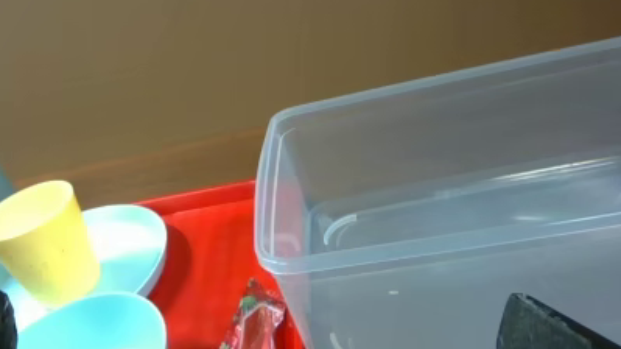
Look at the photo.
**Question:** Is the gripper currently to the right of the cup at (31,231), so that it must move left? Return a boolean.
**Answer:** True

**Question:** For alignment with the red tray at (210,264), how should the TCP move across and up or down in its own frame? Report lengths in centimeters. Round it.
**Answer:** Left 4 cm, down 20 cm

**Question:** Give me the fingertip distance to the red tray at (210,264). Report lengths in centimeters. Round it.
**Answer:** 33 cm

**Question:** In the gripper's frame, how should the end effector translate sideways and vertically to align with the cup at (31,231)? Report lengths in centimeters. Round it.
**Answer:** Left 16 cm, down 14 cm

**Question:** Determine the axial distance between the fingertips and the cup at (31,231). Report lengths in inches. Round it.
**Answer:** 9 in

